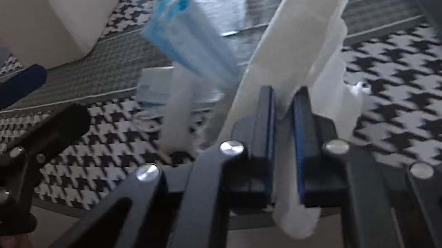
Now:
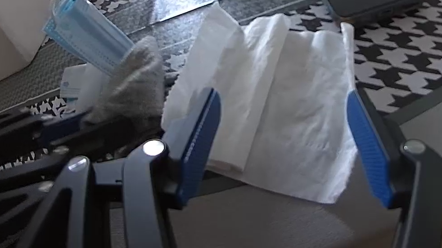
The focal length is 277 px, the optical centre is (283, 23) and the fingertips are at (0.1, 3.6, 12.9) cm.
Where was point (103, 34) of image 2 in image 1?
[212, 42]
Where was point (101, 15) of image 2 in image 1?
[208, 20]
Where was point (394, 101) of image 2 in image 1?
out of view
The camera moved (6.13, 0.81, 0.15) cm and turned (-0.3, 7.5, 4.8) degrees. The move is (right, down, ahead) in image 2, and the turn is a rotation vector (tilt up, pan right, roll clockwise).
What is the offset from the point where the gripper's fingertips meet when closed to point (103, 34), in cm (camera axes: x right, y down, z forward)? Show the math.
Same point in image 1: (212, 42)
Lens distortion: too large to triangulate
Estimated depth ≈ 17.0 cm
Right of the camera ≈ -13.1 cm
Down from the camera ≈ 0.8 cm
Offset = (right, down, depth) - fingertips = (-13.1, 0.8, 17.0) - (0.1, 3.6, 12.9) = (-13.2, -2.8, 4.1) cm
Between the fingers? no
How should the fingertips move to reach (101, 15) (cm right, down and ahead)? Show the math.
Same point in image 1: (208, 20)
Lens distortion: too large to triangulate
Estimated depth ≈ 17.1 cm
Right of the camera ≈ -13.3 cm
Down from the camera ≈ -0.6 cm
Offset = (right, down, depth) - fingertips = (-13.3, -0.6, 17.1) - (0.1, 3.6, 12.9) = (-13.4, -4.2, 4.2) cm
Between the fingers? no
